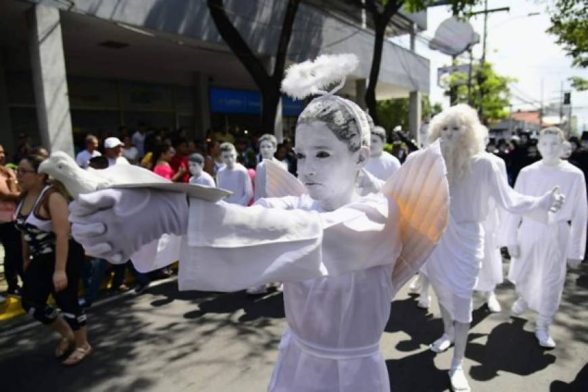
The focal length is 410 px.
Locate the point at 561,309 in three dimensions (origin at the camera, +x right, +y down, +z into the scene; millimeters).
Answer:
(2973, 1256, 4539)

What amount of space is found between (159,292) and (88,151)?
10.2ft

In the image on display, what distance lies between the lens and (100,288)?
215 inches

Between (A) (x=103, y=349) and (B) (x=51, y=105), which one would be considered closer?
(A) (x=103, y=349)

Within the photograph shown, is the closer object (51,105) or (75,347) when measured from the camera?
(75,347)

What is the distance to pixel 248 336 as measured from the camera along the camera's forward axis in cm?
397

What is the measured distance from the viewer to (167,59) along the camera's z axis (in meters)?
11.2

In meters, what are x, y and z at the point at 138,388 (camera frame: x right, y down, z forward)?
(-1.20, 1.49, 3.15)

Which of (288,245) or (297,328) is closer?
(288,245)

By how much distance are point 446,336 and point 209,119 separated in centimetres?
1204

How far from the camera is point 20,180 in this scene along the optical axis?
357 cm

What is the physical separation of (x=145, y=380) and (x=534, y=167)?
393 cm

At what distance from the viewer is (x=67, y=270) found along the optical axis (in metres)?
3.50

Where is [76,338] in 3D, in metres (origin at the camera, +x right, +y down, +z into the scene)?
(-1.92, 1.25, 3.61)

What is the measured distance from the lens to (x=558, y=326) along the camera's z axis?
4.10m

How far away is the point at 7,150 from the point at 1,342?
7.22 m

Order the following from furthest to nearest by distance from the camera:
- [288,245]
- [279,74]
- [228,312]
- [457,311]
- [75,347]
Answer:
[279,74] → [228,312] → [75,347] → [457,311] → [288,245]

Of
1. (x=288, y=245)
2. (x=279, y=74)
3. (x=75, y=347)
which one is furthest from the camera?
(x=279, y=74)

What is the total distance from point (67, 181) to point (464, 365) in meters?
3.46

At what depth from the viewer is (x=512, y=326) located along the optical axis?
164 inches

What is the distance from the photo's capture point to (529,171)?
12.8 feet

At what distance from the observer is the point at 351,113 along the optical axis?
1.44 metres

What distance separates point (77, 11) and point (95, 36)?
1661 mm
